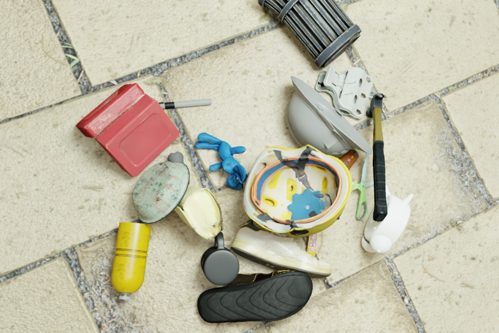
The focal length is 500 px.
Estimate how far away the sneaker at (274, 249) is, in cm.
116.6
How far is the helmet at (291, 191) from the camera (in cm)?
110.5
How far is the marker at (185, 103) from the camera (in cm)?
119.6
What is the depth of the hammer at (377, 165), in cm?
118.6
